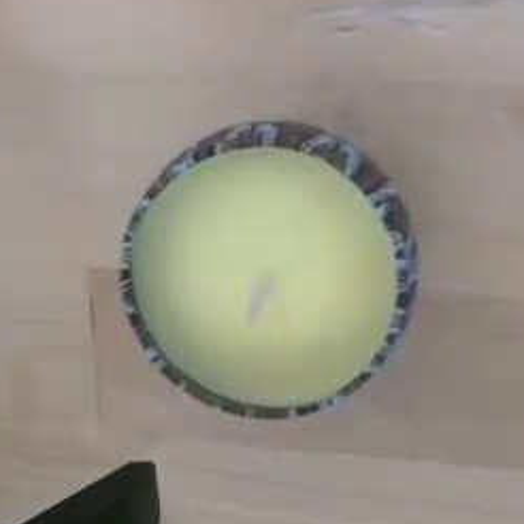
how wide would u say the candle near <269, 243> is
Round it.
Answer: 6 centimeters or so.
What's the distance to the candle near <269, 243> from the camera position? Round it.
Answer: Its depth is about 14 centimeters.
